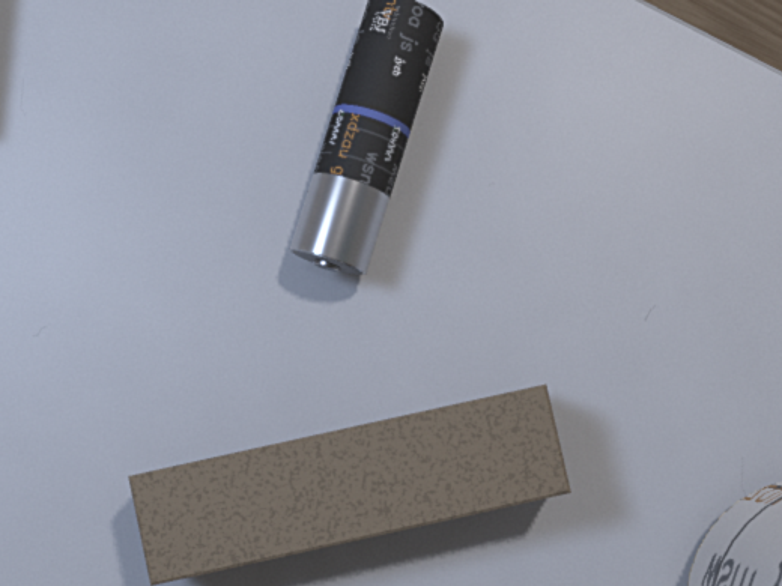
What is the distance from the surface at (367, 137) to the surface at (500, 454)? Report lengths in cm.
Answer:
8.6 cm
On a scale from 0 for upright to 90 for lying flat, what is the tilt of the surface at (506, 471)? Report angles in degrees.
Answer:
90 deg
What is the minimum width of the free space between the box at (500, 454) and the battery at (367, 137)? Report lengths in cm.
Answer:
3.8 cm
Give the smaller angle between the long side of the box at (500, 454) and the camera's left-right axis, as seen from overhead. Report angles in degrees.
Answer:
12 deg
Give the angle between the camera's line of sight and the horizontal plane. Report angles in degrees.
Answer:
83 deg
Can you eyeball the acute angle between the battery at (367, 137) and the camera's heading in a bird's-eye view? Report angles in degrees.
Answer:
17 deg
